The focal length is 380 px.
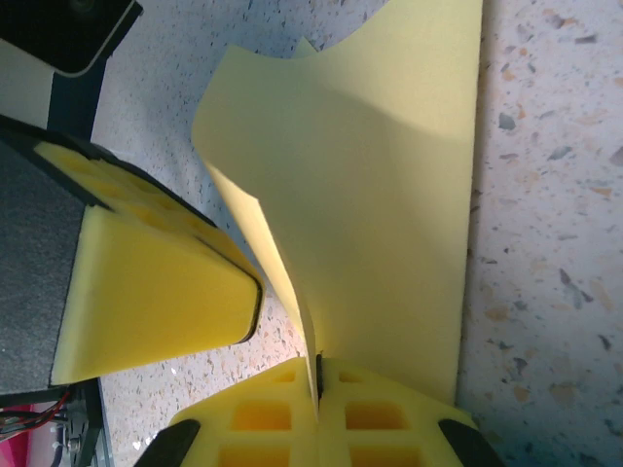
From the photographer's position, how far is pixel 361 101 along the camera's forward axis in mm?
106

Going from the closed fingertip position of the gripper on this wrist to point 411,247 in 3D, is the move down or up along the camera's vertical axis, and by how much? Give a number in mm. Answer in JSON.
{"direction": "up", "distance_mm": 32}

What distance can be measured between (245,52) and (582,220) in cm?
14.7

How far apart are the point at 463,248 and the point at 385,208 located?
0.023 m

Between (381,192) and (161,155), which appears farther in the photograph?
(161,155)

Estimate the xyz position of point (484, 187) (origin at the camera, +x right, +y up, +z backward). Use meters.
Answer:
(0.035, 0.010, -0.078)

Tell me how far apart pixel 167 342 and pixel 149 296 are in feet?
0.035

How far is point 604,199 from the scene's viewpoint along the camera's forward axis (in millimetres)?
62

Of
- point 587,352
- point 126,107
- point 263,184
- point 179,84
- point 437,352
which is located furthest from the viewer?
point 126,107

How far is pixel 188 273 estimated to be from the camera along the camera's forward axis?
7.9 cm

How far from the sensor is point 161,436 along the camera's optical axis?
2.33 inches

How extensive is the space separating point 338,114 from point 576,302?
0.257 feet

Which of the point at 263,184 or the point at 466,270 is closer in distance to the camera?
the point at 466,270

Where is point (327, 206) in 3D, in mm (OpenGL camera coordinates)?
(4, 9, -113)

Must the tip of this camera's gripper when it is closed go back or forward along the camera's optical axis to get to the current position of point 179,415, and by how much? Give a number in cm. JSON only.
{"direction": "back", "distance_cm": 2.7}

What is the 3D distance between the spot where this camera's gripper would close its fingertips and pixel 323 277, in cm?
2.8

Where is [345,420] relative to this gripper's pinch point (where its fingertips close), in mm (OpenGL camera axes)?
(4, 4, 29)

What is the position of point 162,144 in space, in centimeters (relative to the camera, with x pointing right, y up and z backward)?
(-10.1, 6.3, -25.5)

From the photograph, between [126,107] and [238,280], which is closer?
[238,280]

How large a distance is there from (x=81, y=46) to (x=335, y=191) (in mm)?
88

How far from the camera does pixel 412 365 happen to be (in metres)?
0.086

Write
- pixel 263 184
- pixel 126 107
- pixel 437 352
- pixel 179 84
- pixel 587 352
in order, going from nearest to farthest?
pixel 587 352 < pixel 437 352 < pixel 263 184 < pixel 179 84 < pixel 126 107

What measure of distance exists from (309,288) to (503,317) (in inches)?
2.19

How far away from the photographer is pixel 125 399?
257 millimetres

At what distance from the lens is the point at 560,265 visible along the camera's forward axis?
66 millimetres

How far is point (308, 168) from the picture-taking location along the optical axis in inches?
4.81

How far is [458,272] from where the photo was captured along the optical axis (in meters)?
0.080
